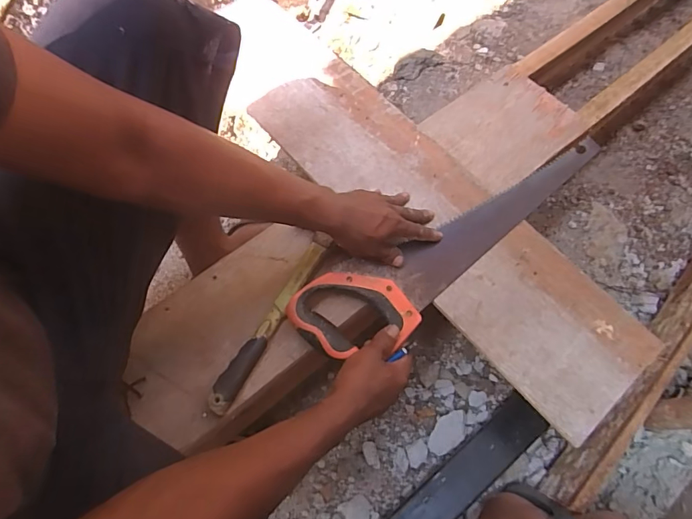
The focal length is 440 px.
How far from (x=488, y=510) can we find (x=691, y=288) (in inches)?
18.21

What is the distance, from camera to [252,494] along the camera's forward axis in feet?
1.131

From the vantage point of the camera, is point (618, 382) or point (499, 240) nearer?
point (618, 382)

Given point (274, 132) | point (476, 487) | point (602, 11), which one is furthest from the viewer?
point (602, 11)

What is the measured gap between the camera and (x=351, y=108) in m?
0.685

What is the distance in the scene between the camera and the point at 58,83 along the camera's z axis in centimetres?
26.8

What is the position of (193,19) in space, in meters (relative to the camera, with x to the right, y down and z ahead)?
(-0.143, -0.226, 0.412)

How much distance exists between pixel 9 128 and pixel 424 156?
0.512 m

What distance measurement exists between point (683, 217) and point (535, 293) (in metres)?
0.413

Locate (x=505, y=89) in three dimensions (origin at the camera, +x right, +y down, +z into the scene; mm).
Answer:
(261, -278, 716)

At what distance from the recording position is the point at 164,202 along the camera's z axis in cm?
37.4

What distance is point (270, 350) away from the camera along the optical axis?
0.547 meters

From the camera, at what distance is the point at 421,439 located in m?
0.645

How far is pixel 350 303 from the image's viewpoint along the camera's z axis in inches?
22.65

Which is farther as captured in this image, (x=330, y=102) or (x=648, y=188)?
(x=648, y=188)

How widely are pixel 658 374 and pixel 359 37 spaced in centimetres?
84.6

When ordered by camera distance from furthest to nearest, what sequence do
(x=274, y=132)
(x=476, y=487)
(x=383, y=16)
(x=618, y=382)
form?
(x=383, y=16) → (x=274, y=132) → (x=476, y=487) → (x=618, y=382)

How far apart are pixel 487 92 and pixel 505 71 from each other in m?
0.058

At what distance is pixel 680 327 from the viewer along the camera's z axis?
646mm

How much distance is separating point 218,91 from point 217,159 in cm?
12.5

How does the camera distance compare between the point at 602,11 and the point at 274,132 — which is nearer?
the point at 274,132

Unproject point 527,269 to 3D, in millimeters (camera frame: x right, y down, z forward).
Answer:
(239, 13, 577)

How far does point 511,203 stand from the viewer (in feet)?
1.996
